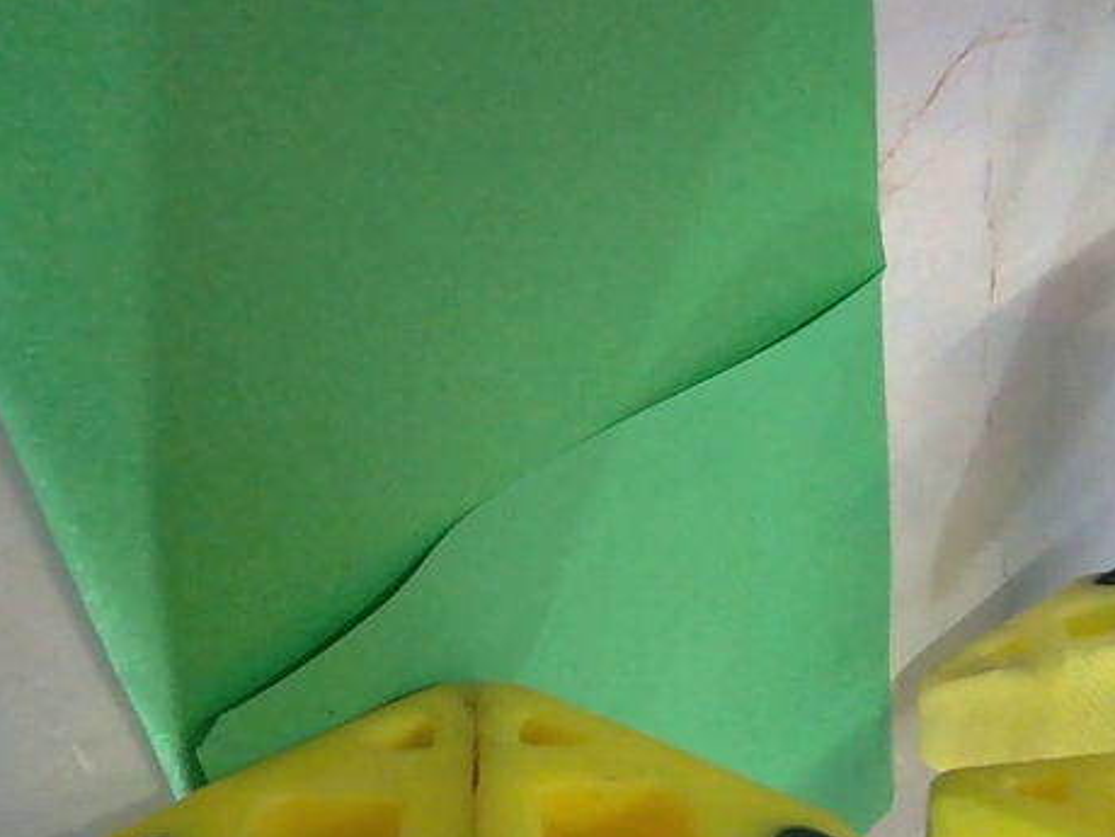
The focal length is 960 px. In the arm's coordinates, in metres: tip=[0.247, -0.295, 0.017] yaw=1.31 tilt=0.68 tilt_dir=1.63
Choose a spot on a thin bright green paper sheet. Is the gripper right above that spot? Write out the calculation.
Thin bright green paper sheet: pixel (345, 151)
Where the gripper would land: (465, 725)
Gap right in the image ≈ -0.012 m
Gap up in the image ≈ 0.056 m
Image right, in the arm's axes = (cos(yaw), sin(yaw)) = (cos(1.31), sin(1.31)) = (0.258, 0.966)
Image up, in the arm's axes = (-sin(yaw), cos(yaw)) = (-0.966, 0.258)
Move = gap right × image right + gap up × image up = -0.012 × (0.258, 0.966) + 0.056 × (-0.966, 0.258) = (-0.057, 0.003) m
New position = tip + move = (0.247, -0.295) + (-0.057, 0.003) = (0.190, -0.292) m
Distance to move = √((-0.057)² + 0.003²) = 0.057 m
Lined up (within 0.02 m)? 0.057 ≥ 0.02, so no
